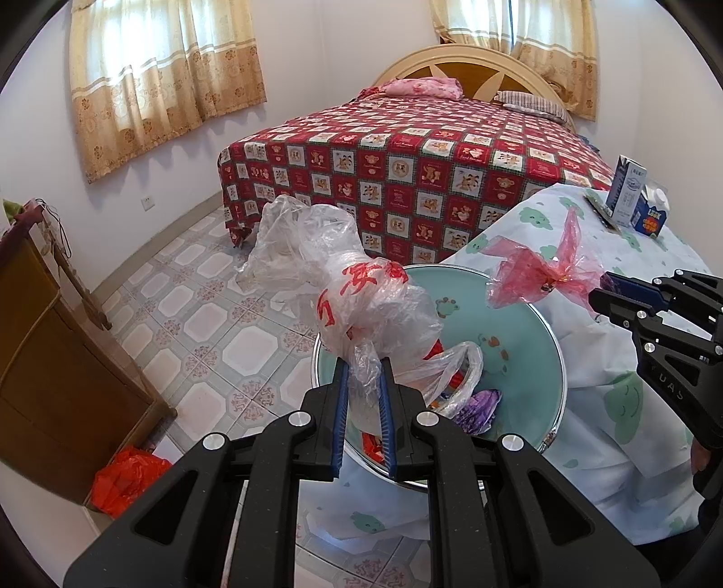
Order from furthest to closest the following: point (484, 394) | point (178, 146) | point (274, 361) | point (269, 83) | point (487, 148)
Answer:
point (269, 83), point (178, 146), point (274, 361), point (487, 148), point (484, 394)

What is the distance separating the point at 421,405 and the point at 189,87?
2116 millimetres

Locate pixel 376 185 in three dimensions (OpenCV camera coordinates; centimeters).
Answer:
(4.4, -34.3, 81.1)

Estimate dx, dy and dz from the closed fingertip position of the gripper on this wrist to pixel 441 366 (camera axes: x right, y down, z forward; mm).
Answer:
(40, 0, 3)

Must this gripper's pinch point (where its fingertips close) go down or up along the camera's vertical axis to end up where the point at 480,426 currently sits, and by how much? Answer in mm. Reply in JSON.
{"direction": "down", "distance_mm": 114}

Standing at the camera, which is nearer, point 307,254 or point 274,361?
point 307,254

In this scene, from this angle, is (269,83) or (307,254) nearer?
(307,254)

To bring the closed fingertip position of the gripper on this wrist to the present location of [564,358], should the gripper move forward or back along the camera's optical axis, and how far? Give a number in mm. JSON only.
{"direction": "forward", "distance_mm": 74}

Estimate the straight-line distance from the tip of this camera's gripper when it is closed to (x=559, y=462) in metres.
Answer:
0.199

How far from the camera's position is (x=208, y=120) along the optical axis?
4.950 ft

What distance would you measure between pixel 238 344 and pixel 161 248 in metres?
1.232

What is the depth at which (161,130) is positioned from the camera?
1174 millimetres

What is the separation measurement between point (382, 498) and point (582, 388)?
28.5 centimetres

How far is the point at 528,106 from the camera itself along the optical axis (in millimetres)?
1443

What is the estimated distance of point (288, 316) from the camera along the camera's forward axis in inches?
41.91

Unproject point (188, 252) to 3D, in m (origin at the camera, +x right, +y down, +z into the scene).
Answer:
(-1.083, -0.282, 1.485)

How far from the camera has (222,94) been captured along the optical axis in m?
1.442

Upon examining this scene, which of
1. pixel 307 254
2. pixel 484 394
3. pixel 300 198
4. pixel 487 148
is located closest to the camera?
pixel 307 254

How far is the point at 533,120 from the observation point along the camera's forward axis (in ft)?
4.226

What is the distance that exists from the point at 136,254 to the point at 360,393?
201.5cm

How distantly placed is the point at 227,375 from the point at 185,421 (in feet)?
0.786

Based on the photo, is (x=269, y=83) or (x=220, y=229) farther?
(x=269, y=83)

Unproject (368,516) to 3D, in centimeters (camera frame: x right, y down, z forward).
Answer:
(0.8, 30.8, 30.4)

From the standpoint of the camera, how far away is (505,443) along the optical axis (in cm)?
6.2

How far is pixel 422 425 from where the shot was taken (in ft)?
0.238

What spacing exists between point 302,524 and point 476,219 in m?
0.955

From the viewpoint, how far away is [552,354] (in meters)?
0.202
